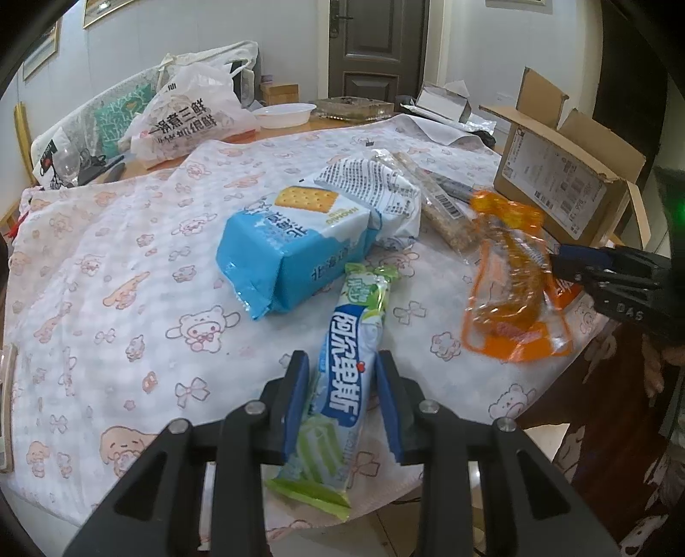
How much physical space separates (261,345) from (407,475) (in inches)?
3.93

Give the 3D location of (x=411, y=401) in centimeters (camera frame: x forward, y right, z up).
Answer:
(8.4, 2.4, -3.9)

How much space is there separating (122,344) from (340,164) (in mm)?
212

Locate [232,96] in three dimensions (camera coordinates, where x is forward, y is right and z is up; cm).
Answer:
(36.0, -20.5, 36.2)

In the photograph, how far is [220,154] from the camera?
0.335 m

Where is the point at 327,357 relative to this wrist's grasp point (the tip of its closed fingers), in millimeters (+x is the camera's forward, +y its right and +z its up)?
(-10, -7, 3)

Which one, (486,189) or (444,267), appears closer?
(444,267)

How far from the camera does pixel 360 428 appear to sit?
0.101 m

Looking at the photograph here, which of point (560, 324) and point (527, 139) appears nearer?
point (560, 324)

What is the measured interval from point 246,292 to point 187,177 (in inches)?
9.63

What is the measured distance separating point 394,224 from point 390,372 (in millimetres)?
101

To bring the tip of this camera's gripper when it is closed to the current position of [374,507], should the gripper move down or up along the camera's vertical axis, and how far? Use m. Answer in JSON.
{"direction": "down", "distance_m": 0.058}

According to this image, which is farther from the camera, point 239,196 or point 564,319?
point 239,196

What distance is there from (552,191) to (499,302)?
18.3cm

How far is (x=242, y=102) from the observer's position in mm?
1122

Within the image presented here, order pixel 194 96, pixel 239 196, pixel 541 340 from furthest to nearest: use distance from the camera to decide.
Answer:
pixel 194 96, pixel 239 196, pixel 541 340

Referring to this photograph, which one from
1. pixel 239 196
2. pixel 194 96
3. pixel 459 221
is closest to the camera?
pixel 459 221

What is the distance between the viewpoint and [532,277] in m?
0.147

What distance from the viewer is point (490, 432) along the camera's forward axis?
67 millimetres

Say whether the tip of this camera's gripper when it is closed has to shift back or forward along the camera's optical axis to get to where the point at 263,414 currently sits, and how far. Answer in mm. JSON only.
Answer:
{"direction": "back", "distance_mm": 56}

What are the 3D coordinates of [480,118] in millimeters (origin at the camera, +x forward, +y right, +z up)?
(537, 386, 476)

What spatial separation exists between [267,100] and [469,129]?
84.9cm

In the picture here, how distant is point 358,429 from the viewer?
0.100 m

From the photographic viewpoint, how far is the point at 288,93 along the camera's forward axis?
813 mm

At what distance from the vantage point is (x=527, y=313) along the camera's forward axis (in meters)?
0.141

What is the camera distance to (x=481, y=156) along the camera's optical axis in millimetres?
391

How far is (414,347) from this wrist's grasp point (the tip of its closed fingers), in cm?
4.1
